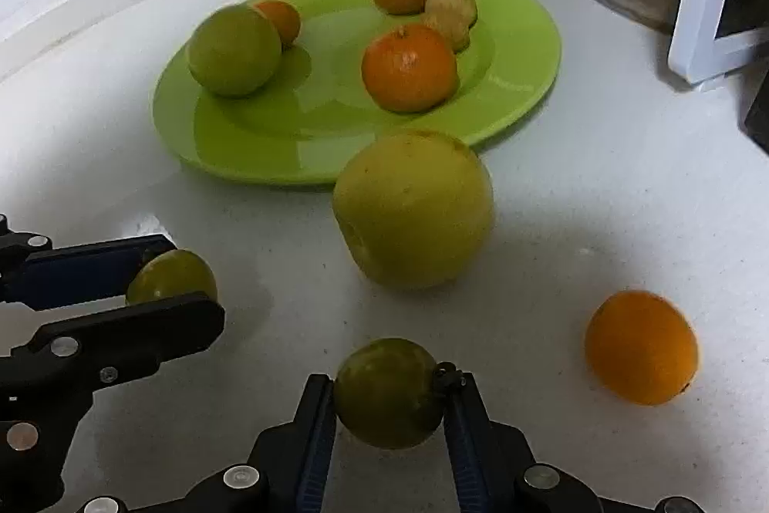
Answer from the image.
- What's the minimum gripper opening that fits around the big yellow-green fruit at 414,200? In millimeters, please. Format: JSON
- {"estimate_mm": 48}
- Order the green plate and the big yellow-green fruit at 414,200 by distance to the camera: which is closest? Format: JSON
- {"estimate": "big yellow-green fruit"}
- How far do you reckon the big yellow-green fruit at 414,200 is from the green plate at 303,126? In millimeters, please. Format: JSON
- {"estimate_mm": 107}
